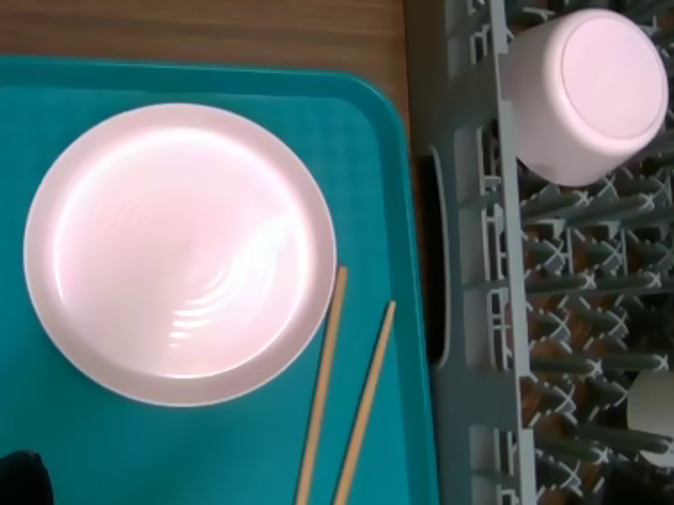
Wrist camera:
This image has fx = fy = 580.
### If the round pale-pink plate seen at (x=180, y=257) swapped spots with whatever lies at the centre of the frame, would the round pale-pink plate seen at (x=180, y=257) head right or left?
right

### To group a napkin with the white cup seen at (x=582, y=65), which side of the photo, right or left, should it be placed on?
right

